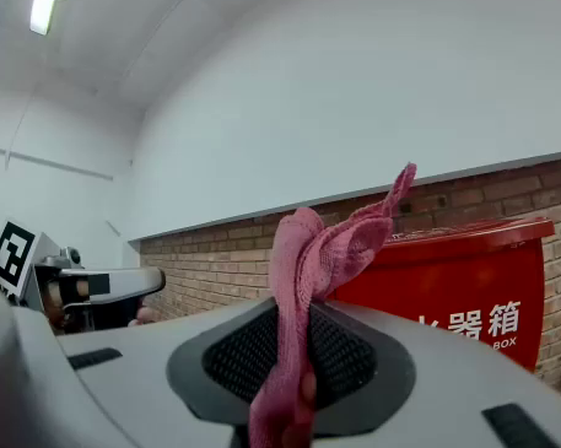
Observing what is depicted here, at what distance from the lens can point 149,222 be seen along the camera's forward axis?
4.228 ft

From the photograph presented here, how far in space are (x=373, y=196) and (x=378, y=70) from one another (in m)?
0.445

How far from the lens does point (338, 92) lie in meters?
0.535

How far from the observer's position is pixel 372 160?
47.0 centimetres

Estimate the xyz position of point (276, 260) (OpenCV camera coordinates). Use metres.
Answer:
(-0.002, 0.021, 0.105)

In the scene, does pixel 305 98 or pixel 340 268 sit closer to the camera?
pixel 340 268

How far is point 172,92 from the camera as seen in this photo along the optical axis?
140.5 centimetres

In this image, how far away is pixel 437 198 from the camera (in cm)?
46.8

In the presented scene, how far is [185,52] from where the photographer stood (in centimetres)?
124.0

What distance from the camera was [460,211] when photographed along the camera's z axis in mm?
425

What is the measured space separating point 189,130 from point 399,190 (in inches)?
51.10

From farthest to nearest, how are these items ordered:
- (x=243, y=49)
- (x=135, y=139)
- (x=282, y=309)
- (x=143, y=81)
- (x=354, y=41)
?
(x=135, y=139) > (x=143, y=81) > (x=243, y=49) > (x=354, y=41) > (x=282, y=309)

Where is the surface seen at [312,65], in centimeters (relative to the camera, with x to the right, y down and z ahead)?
(12.0, -64.4, 59.8)

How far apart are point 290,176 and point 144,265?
185.1 cm

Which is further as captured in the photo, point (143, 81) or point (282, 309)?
point (143, 81)

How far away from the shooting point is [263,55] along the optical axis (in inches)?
30.04

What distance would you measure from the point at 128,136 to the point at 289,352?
2685mm

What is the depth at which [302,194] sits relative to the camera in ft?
1.929

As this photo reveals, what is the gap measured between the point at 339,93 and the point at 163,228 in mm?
1227

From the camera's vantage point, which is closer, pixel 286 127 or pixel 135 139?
pixel 286 127

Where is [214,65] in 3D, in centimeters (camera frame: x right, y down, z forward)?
(-49.9, -111.2, 103.2)

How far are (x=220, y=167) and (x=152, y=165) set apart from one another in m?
0.976

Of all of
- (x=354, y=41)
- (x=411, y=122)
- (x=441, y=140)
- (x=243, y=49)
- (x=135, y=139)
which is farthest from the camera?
(x=135, y=139)
